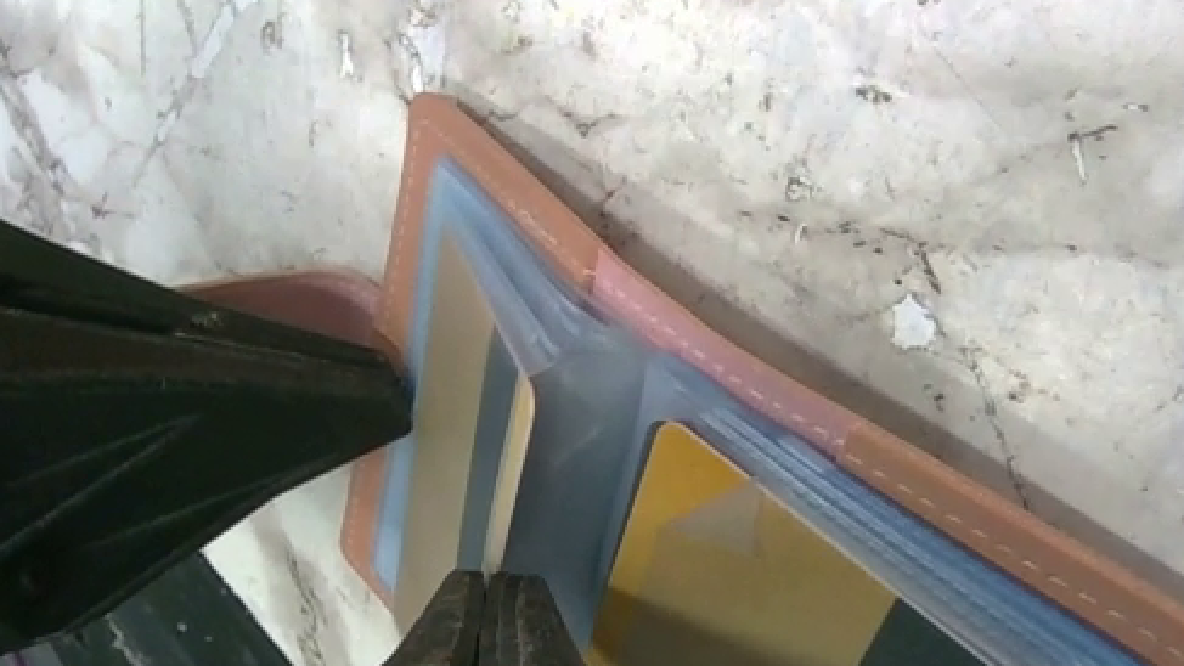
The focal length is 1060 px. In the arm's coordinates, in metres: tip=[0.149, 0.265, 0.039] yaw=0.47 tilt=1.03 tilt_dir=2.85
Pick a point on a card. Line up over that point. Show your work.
Card: pixel (759, 647)
Where the gripper would land: (634, 549)
Error right in the image ≈ 0.037 m
Error up in the image ≈ 0.000 m
Image right, in the arm's axes = (cos(yaw), sin(yaw)) = (cos(0.47), sin(0.47)) = (0.892, 0.453)
Image up, in the arm's axes = (-sin(yaw), cos(yaw)) = (-0.453, 0.892)
Move = error right · image right + error up · image up = 0.037 · (0.892, 0.453) + 0.000 · (-0.453, 0.892) = (0.033, 0.017) m
New position = tip + move = (0.149, 0.265) + (0.033, 0.017) = (0.182, 0.282) m
Distance to move = √(0.033² + 0.017²) = 0.037 m
Already lined up (within 0.02 m)? 0.037 ≥ 0.02, so no
